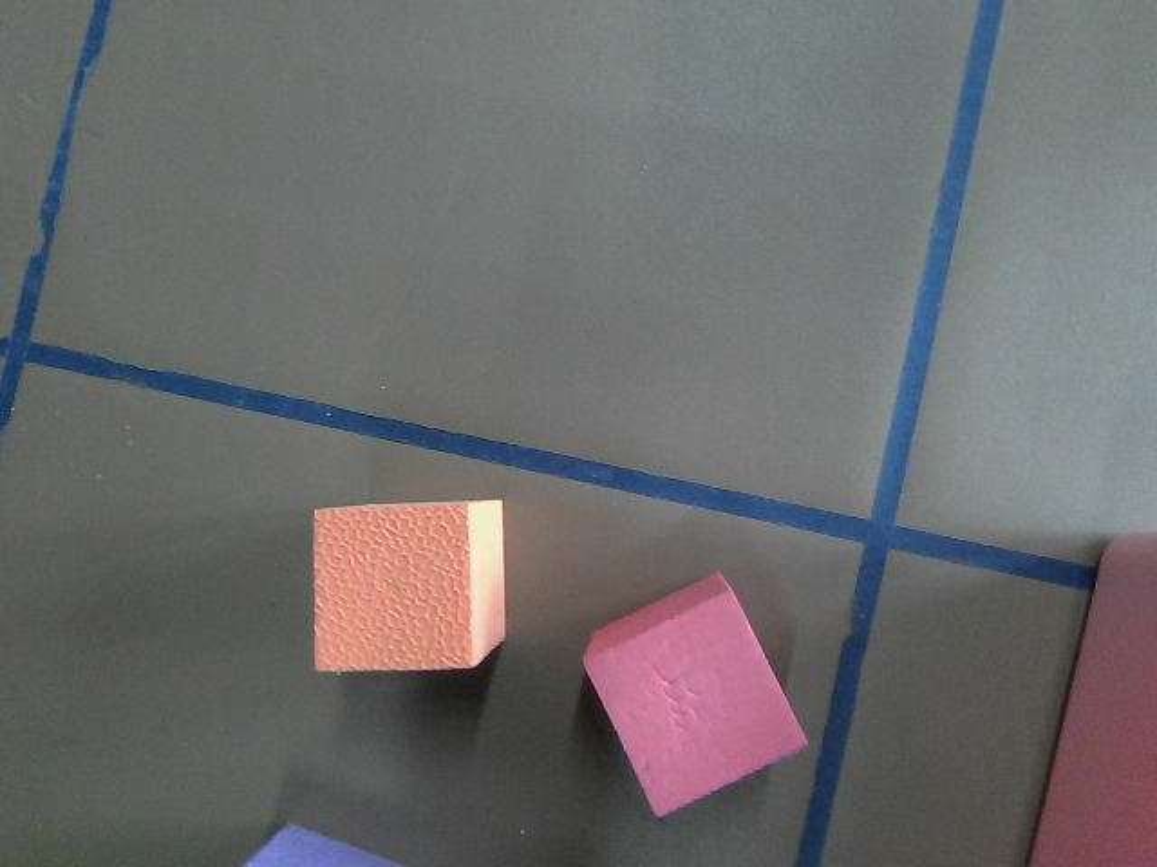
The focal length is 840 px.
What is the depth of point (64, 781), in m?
0.378
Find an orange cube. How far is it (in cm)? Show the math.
Pixel: (407, 573)
Opposite edges: (407, 504), (410, 668)
Size in pixels = sqrt((410 - 407)^2 + (668 - 504)^2) = 164 px
Actual size: about 6.0 cm
Distance from the camera = focal length * actual size / size in pixels = 840 * 6.0 / 164 = 30.7 cm
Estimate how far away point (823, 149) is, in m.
0.360
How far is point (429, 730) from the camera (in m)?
0.364
